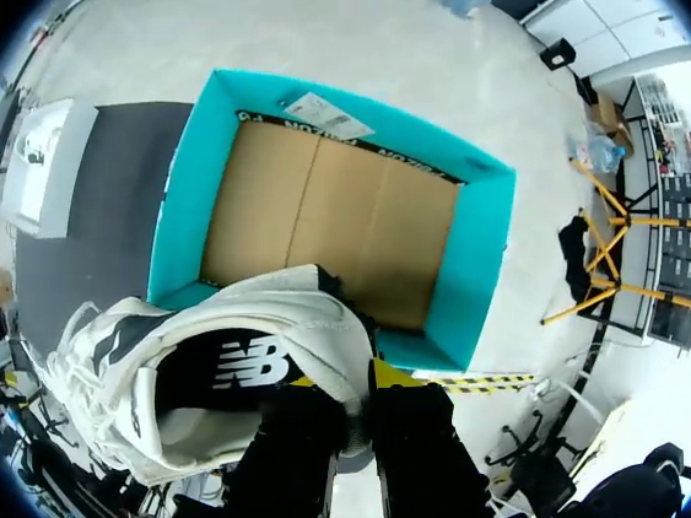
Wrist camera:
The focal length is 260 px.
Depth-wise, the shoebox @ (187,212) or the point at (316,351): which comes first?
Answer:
The point at (316,351)
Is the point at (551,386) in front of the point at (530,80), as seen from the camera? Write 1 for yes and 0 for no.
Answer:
0
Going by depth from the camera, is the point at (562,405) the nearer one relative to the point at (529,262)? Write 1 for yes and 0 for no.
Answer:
0
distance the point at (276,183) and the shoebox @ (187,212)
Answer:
15.0 centimetres
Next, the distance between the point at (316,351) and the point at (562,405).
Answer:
309.0 centimetres
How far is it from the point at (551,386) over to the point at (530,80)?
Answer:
259.7 centimetres
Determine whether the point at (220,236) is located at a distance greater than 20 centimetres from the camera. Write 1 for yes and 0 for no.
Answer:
1
